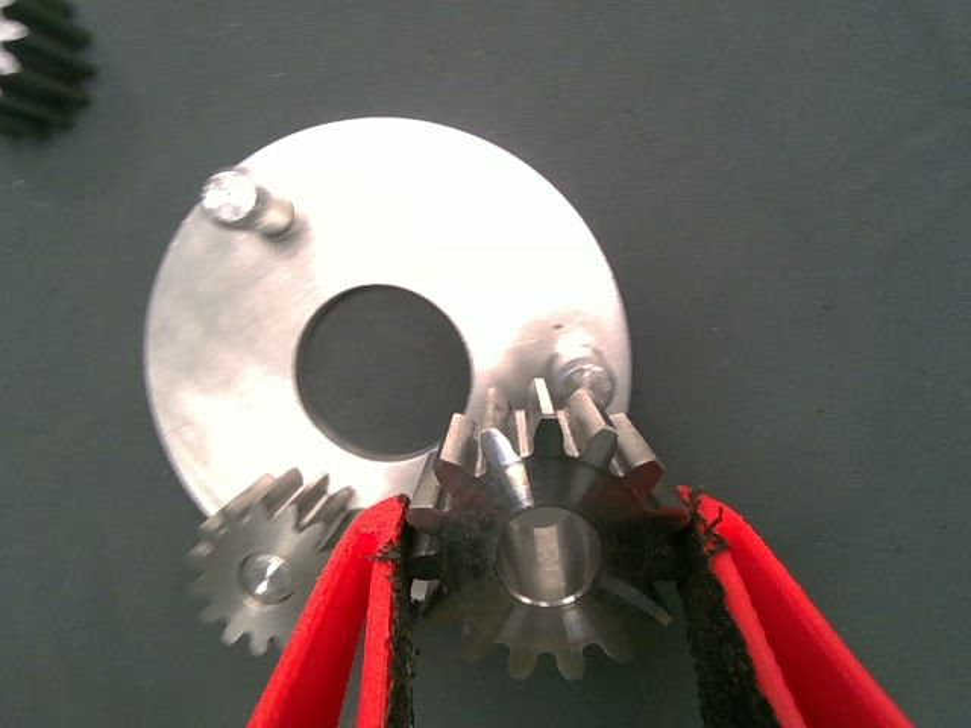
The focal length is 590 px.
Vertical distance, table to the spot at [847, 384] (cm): 0.0
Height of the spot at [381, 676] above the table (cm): 10.8
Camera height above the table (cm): 16.5
